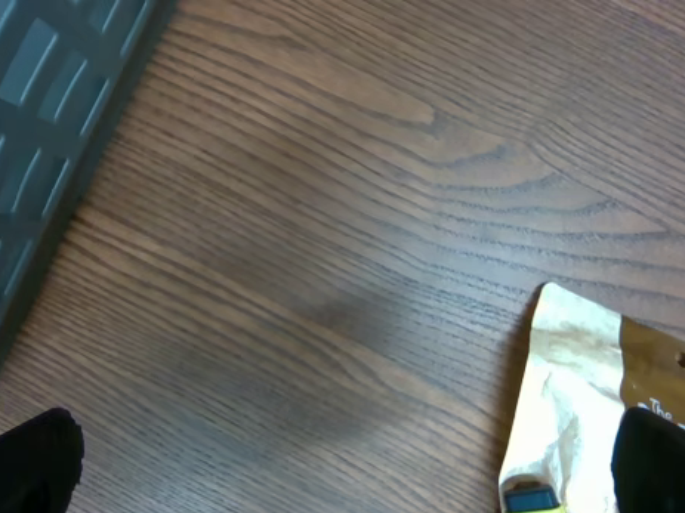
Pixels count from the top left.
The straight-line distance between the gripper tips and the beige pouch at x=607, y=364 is 18.4 centimetres.
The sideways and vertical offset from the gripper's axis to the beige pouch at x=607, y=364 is 12.8 centimetres to the right and 6.9 centimetres down.
